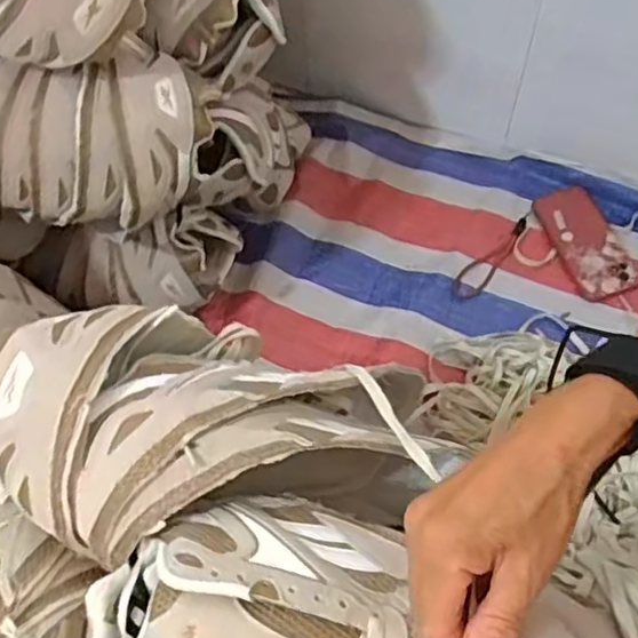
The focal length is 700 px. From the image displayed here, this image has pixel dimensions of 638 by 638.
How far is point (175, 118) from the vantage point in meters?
0.635

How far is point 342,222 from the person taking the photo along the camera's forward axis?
905 mm

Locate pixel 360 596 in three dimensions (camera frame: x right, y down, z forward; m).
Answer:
(0.021, 0.138, 0.343)

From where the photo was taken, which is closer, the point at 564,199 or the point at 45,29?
the point at 45,29

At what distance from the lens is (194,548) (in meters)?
0.357

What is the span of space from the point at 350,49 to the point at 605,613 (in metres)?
0.747

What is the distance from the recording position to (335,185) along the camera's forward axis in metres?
0.933

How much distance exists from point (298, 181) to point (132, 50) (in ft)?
1.197

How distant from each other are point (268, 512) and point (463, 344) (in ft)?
1.495

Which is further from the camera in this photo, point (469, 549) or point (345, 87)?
point (345, 87)

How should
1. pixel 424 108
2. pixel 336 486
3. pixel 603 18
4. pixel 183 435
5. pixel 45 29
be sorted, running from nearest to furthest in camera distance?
pixel 183 435 → pixel 336 486 → pixel 45 29 → pixel 603 18 → pixel 424 108

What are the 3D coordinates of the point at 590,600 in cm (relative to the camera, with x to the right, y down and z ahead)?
(15.2, 15.7, 37.8)

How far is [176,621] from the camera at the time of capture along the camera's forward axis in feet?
1.094

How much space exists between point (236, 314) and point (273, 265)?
7.6 cm

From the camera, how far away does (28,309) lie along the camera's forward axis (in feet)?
2.128

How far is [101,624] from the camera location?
37.1 centimetres

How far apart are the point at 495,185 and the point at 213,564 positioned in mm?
714

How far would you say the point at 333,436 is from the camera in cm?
41.2

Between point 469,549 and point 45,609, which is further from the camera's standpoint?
point 45,609

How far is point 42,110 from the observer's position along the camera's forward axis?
0.626m

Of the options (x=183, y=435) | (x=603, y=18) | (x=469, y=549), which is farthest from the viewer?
(x=603, y=18)

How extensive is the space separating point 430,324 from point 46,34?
48.4 centimetres

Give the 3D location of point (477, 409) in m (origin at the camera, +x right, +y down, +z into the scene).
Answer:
(0.171, 0.099, 0.743)
